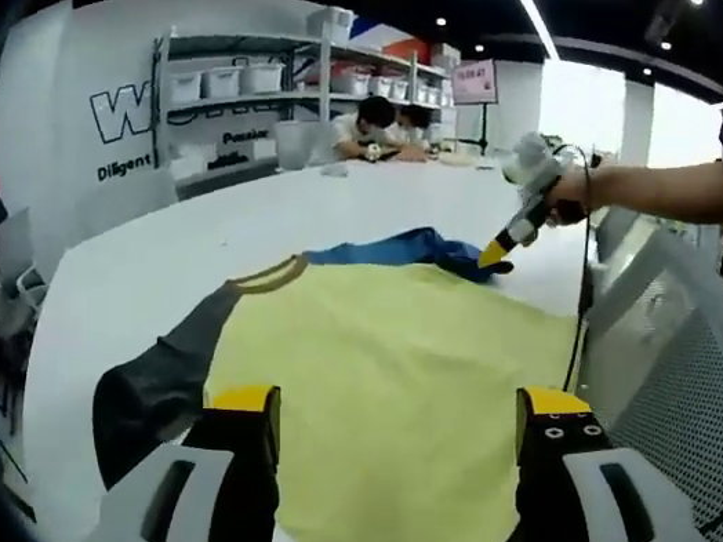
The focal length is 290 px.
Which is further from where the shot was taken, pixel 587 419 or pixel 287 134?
pixel 287 134

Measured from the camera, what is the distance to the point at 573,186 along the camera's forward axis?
29.3 cm

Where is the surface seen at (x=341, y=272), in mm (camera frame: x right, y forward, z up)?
(-29, 426, -2)

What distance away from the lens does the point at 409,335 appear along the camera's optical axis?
298mm

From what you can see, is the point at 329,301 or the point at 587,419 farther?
the point at 329,301

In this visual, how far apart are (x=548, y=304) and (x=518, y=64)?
234.56 inches

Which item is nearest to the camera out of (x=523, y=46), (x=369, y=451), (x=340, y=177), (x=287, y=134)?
(x=369, y=451)

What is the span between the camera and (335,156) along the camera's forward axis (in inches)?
67.17

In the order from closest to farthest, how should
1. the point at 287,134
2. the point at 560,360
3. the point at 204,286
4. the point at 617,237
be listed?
the point at 560,360, the point at 204,286, the point at 617,237, the point at 287,134

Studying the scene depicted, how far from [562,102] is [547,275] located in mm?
5567

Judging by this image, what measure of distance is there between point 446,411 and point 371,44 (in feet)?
14.994

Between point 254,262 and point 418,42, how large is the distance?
5127 millimetres

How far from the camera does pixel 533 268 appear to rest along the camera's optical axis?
41.7 centimetres

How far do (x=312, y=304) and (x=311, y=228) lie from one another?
10.86 inches

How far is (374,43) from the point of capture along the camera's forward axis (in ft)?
10.904

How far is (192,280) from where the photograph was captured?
1.385 ft

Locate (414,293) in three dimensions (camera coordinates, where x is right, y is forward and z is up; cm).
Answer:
(6.8, 37.0, -2.8)

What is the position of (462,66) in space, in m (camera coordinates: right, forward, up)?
(0.778, 1.861, 1.676)

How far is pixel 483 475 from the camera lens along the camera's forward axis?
0.159 metres

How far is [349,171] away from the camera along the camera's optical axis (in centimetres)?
119.3

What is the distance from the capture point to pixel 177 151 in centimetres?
181.1

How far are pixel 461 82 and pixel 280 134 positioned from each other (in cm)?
160.7

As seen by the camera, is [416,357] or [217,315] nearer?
[416,357]
